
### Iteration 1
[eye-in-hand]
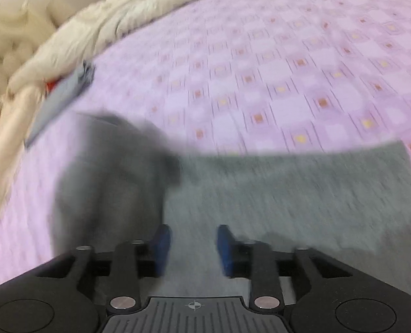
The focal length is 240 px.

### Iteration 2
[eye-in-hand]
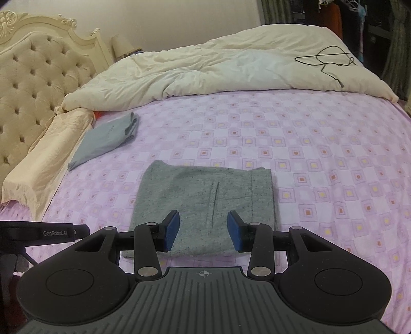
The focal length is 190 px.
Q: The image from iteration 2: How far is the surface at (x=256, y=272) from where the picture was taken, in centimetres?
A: 5.8
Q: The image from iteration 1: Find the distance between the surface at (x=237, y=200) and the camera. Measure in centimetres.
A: 23.5
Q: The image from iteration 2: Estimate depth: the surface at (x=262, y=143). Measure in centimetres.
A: 53.6
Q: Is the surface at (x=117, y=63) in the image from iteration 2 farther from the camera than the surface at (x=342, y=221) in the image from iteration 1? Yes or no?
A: yes
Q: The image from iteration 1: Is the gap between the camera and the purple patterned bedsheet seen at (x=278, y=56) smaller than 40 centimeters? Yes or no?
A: yes
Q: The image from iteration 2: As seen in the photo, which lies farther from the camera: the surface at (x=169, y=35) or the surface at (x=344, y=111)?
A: surface at (x=169, y=35)
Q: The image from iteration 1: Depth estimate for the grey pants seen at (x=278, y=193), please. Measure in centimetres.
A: 22.1
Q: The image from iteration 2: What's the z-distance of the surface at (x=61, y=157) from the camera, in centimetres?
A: 72.1
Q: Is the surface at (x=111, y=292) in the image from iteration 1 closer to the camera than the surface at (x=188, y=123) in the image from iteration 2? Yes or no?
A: yes
